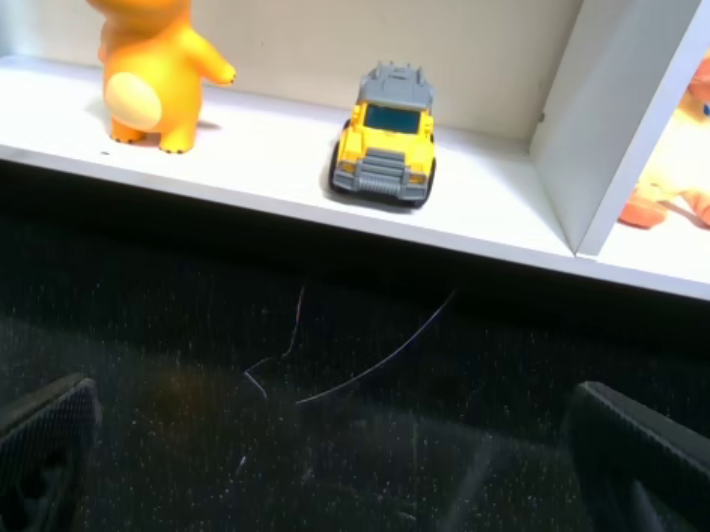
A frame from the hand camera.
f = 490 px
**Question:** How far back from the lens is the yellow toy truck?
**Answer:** Maybe 28.1 cm.

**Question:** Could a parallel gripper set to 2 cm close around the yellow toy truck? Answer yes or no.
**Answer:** no

